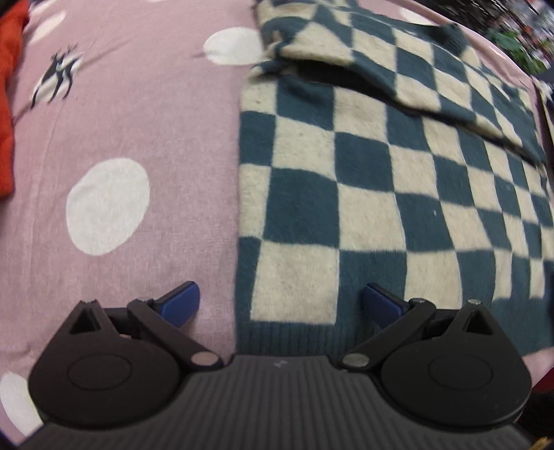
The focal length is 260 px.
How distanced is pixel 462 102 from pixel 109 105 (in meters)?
0.37

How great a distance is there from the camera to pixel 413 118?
8.36 inches

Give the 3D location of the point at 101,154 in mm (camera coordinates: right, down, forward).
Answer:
(-137, -53, 161)

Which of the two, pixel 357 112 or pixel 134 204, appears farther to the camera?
pixel 357 112

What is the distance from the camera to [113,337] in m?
0.06

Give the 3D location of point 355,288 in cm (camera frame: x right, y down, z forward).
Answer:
(4.9, 4.1, 15.5)

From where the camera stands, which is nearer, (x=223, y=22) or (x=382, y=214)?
(x=382, y=214)

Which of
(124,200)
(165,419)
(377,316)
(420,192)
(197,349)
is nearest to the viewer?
(165,419)

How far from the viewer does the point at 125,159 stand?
0.16 metres

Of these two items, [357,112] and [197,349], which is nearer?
[197,349]

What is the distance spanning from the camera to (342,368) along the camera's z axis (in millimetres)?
59

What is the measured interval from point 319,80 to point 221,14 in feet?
0.54

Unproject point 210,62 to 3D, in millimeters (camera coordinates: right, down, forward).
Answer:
(-64, -149, 201)

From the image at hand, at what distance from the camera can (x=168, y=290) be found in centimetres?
14.6

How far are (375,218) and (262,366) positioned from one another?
0.14 meters

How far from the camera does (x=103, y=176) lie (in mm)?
157

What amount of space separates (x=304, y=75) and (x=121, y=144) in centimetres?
16.3

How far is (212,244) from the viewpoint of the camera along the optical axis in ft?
0.52

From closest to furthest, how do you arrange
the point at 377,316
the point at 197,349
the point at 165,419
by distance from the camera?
the point at 165,419 → the point at 197,349 → the point at 377,316

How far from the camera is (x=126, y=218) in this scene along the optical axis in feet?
0.50

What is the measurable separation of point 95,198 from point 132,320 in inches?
4.65

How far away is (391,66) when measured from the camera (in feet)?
0.70

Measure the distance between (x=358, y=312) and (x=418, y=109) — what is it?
0.20 meters
